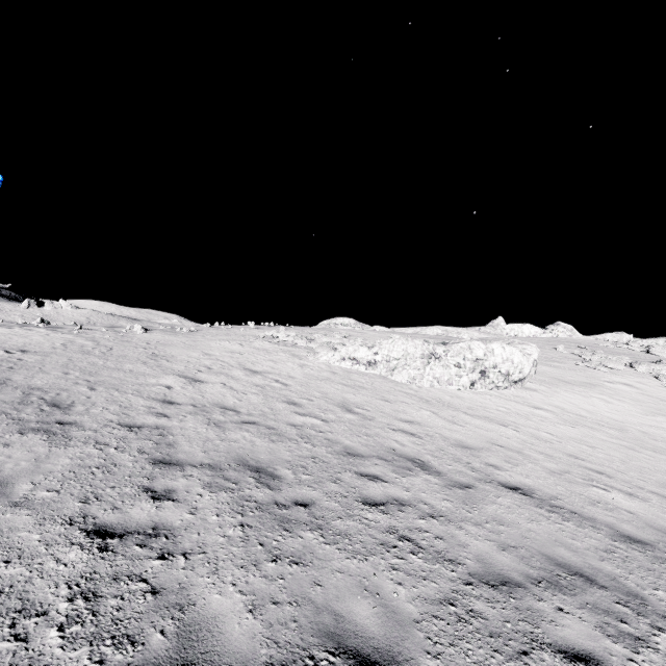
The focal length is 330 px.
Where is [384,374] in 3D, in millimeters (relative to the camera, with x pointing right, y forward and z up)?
(2755, 17812, -2199)

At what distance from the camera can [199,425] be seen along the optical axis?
860cm

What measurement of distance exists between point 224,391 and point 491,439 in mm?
9462

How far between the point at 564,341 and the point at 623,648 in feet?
123

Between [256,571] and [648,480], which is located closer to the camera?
[256,571]

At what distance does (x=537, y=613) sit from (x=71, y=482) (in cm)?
681

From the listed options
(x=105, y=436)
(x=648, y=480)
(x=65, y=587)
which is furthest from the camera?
(x=648, y=480)

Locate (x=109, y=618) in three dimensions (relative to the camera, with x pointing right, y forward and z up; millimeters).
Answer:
(-2079, 3102, -2661)

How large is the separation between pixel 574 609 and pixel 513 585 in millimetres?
718

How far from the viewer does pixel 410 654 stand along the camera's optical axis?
10.7 feet

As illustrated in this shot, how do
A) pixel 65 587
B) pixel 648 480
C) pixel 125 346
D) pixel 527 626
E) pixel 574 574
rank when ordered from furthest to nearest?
pixel 125 346 → pixel 648 480 → pixel 574 574 → pixel 527 626 → pixel 65 587

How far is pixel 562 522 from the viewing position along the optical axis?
6.74 m

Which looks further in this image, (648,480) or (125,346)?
(125,346)

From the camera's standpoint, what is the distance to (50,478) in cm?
522

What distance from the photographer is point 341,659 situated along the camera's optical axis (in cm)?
308

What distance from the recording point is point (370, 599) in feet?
12.7

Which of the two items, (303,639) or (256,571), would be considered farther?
(256,571)

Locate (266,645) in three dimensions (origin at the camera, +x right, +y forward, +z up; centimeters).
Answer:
(-61, 308, -289)

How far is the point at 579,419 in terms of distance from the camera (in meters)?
15.2

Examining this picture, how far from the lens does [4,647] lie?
271 centimetres

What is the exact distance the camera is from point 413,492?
6.80 metres

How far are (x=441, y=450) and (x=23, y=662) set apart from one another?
9.07 m

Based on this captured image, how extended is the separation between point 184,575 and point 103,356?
544 inches
